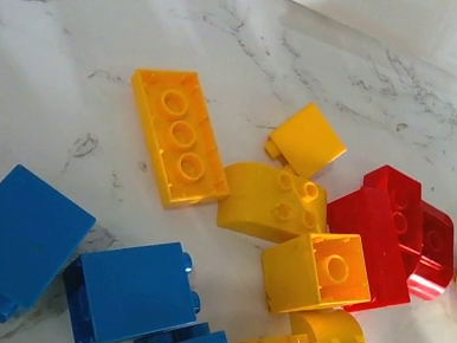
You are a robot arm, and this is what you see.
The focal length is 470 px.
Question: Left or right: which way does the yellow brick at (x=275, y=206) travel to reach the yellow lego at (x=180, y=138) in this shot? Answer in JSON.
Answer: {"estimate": "left"}

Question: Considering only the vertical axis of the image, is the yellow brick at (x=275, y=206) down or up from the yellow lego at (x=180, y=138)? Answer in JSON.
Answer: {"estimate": "down"}

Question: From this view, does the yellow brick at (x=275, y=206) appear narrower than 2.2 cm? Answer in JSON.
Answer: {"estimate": false}

